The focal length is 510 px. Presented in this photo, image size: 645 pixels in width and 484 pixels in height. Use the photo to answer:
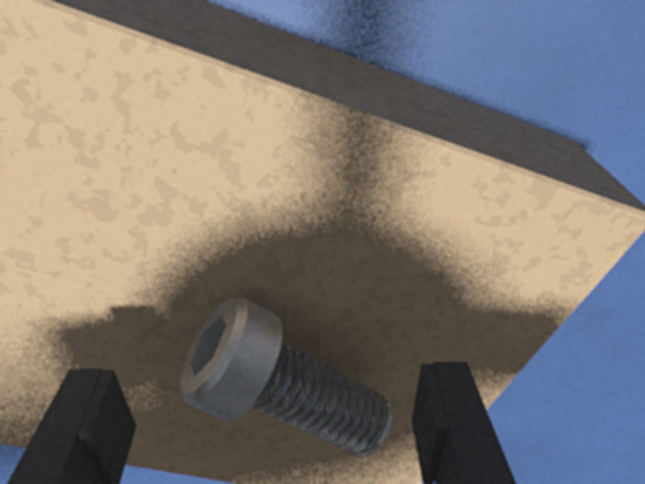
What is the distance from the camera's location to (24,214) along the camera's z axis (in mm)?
102

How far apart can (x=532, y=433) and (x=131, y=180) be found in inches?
7.89

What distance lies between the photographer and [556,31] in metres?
0.126

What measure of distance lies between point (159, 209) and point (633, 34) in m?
0.121

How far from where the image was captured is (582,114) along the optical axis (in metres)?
0.139

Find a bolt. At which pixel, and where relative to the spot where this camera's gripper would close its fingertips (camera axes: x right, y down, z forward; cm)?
[289,383], offset (0.4, -0.2, 0.2)

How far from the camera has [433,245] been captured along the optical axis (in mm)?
112

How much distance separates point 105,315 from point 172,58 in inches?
2.50

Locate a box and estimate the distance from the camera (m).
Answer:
(196, 202), 0.103 m

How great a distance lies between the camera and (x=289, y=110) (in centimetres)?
9.3

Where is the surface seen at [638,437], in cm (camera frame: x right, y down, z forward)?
(13.8, 8.5, 22.7)

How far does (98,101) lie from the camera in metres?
0.090

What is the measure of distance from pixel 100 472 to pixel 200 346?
0.031 meters

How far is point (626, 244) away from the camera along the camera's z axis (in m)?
0.114

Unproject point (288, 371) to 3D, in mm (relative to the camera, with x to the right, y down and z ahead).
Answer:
(-7, 28, 111)

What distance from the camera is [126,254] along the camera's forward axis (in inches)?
4.30
